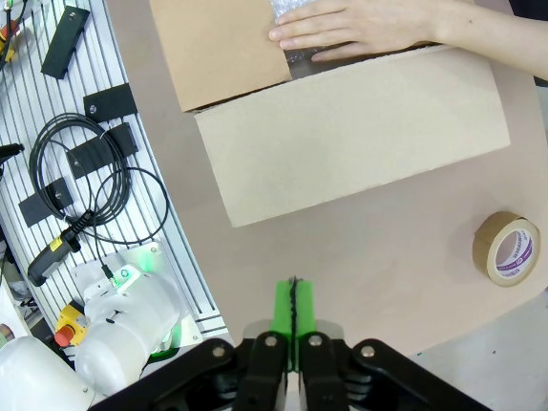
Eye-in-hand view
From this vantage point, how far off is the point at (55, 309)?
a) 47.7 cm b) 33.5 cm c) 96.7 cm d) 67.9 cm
d
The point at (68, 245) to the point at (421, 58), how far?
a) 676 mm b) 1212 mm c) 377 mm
a
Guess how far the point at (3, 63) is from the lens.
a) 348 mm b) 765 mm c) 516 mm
c
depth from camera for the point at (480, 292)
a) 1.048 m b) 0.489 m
b
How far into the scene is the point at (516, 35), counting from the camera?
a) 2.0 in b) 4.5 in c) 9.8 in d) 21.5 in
c
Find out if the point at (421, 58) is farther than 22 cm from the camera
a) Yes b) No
a
